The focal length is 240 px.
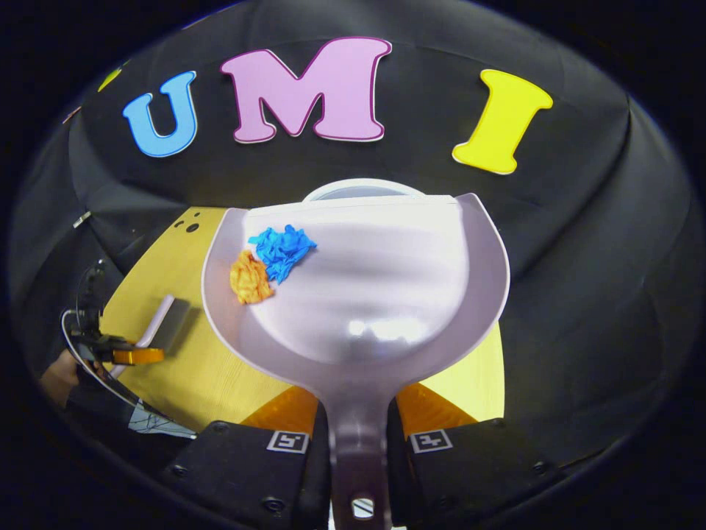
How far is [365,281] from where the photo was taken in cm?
17.0

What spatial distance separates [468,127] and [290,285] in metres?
0.48

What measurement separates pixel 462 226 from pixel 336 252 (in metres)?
0.10

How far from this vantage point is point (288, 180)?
0.56 m

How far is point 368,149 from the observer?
46.2cm

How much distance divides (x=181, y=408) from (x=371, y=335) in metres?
0.33

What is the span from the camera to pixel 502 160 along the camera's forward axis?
1.304 feet

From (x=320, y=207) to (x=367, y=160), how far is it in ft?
1.23

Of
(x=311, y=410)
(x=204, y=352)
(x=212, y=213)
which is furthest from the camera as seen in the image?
(x=212, y=213)

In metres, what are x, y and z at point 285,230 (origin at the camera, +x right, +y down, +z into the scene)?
(-0.055, -0.032, 0.184)

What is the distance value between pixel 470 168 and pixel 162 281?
2.408 feet

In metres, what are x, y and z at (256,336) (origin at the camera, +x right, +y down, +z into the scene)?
(-0.065, 0.054, 0.142)

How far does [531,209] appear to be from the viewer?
471mm

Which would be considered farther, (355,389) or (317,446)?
(355,389)

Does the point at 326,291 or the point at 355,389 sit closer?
the point at 355,389

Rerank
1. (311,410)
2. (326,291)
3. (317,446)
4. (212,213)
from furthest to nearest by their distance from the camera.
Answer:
(212,213)
(326,291)
(311,410)
(317,446)

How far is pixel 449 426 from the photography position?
0.07m

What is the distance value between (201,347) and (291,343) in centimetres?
25.8

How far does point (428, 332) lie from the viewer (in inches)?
5.84

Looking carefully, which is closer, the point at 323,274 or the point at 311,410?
the point at 311,410

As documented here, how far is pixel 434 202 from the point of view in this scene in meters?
0.18

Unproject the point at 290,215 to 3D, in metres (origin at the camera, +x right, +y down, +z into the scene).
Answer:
(-0.052, -0.047, 0.189)

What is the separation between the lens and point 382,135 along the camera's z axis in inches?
16.74
